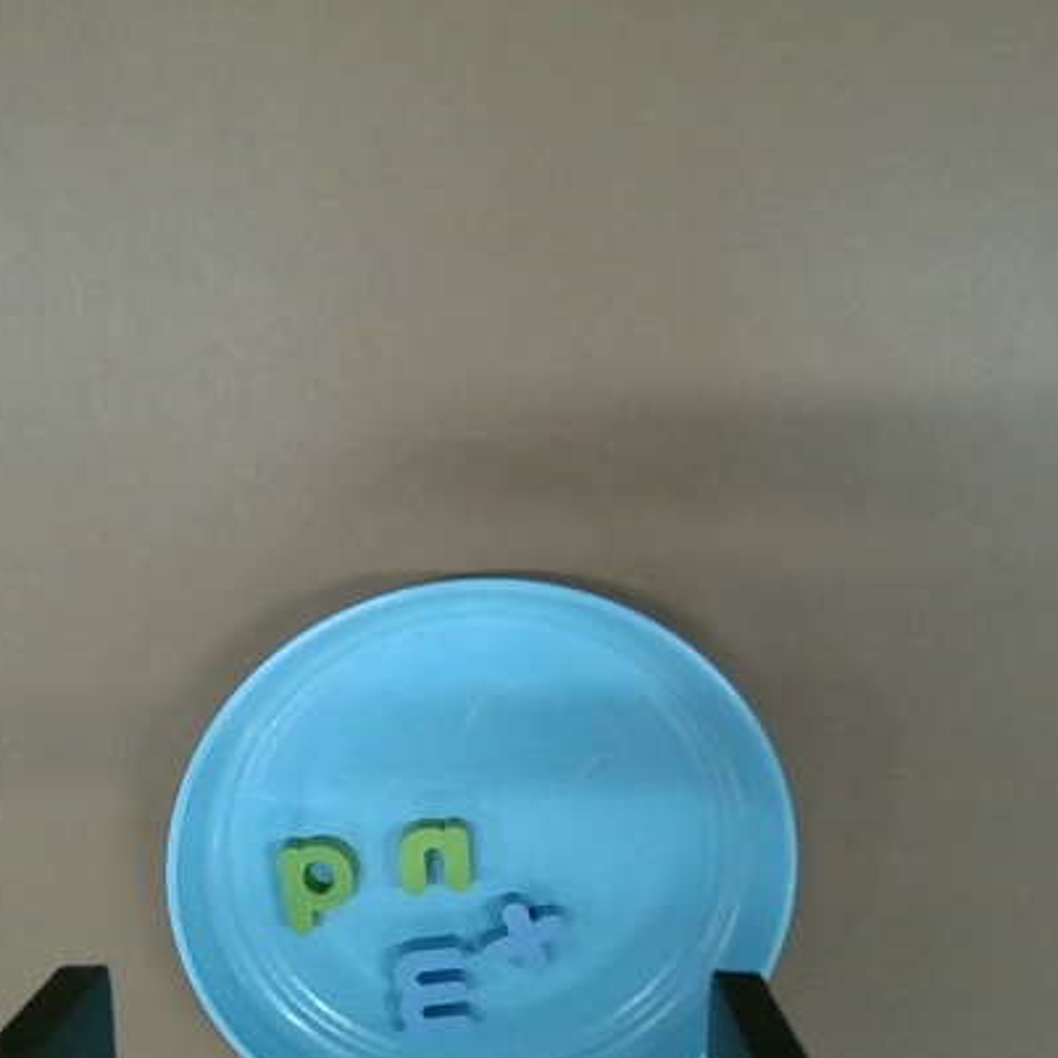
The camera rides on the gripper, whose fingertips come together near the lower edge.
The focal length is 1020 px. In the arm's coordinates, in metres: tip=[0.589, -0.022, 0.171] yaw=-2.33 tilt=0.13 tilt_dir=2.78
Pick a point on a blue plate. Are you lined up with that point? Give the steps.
Blue plate: at (480, 840)
Spot straight below the gripper: (415, 724)
Offset right in the picture ~ 0.021 m
Offset up in the picture ~ -0.042 m
Picture right, in the arm's axes = (cos(yaw), sin(yaw)) = (cos(-2.33), sin(-2.33)) = (-0.688, -0.725)
Picture up, in the arm's axes = (-sin(yaw), cos(yaw)) = (0.725, -0.688)
Move = offset right * picture right + offset up * picture up = 0.021 * (-0.688, -0.725) + (-0.042) * (0.725, -0.688) = (-0.045, 0.014) m
New position = tip + move = (0.589, -0.022) + (-0.045, 0.014) = (0.544, -0.008) m
Distance to move = sqrt((-0.045)**2 + 0.014**2) = 0.047 m
Lined up (within 0.02 m)? 0.047 >= 0.02, so no
